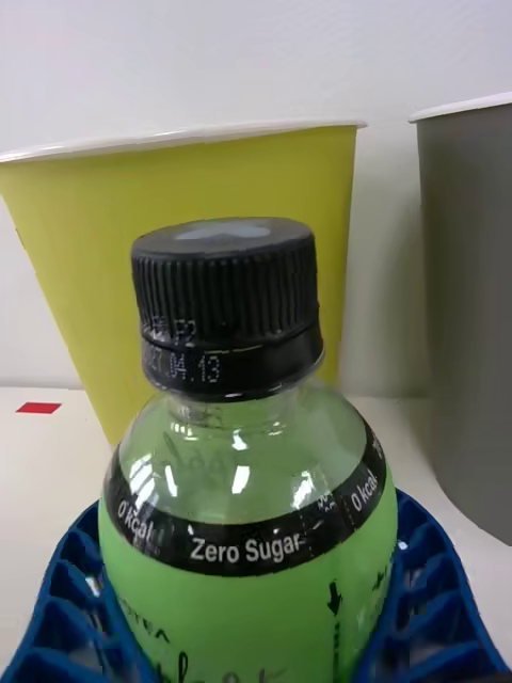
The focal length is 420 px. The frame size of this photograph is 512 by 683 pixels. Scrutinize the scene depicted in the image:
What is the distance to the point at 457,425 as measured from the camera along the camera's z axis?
0.797 feet

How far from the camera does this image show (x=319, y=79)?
28.8 cm

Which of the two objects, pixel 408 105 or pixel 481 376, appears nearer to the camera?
pixel 481 376

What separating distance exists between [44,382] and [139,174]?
388mm

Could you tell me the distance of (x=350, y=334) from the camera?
0.374 metres

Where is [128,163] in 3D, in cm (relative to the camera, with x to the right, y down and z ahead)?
(-4.8, -6.8, 15.9)

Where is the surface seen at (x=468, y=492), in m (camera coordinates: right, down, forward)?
(0.130, 0.091, 0.251)

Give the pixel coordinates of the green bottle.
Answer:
(251, 512)

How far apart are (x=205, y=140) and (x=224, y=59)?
0.185 meters

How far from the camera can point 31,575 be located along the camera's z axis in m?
0.252

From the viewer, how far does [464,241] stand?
0.631 feet

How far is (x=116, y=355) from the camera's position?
0.211 m

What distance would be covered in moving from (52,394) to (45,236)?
1.064 feet

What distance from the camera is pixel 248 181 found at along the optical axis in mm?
167

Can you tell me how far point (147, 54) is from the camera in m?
0.302

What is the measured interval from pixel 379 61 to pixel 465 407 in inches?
9.10

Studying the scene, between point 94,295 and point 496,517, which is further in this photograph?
point 496,517
